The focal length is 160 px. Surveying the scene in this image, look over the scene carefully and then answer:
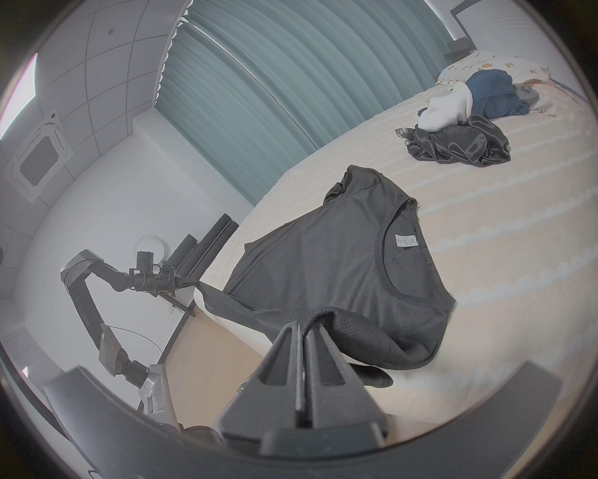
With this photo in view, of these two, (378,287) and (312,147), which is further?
(312,147)

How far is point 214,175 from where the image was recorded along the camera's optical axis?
2.277 m

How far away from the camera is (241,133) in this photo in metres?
1.753

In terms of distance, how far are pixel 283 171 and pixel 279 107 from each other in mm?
812

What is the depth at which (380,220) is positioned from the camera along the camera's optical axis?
0.267 meters

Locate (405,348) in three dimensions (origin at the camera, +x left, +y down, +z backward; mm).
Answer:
(-102, 103, -118)

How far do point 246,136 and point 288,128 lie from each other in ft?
1.909

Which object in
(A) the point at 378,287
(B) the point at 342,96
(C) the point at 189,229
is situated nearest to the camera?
(A) the point at 378,287

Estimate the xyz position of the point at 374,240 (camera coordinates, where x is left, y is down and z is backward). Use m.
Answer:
(-0.122, 0.001, -0.248)

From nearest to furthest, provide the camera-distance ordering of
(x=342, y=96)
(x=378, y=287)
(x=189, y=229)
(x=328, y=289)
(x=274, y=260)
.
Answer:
(x=378, y=287) < (x=328, y=289) < (x=274, y=260) < (x=342, y=96) < (x=189, y=229)

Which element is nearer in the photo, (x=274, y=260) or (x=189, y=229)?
(x=274, y=260)

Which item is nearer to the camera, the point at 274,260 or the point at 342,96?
the point at 274,260

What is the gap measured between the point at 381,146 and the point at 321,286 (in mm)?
524

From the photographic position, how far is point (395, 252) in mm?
207

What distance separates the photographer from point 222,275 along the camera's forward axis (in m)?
0.682

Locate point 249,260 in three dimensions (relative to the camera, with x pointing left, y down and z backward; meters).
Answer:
(0.174, 0.073, -0.552)

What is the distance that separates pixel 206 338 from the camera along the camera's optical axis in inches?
50.79

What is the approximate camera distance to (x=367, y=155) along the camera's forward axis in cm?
51.1

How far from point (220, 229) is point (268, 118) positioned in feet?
5.422

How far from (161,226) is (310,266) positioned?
8.331 ft

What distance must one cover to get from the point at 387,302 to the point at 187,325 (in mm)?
2642

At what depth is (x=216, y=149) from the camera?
2.017m

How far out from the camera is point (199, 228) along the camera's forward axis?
2.196 m
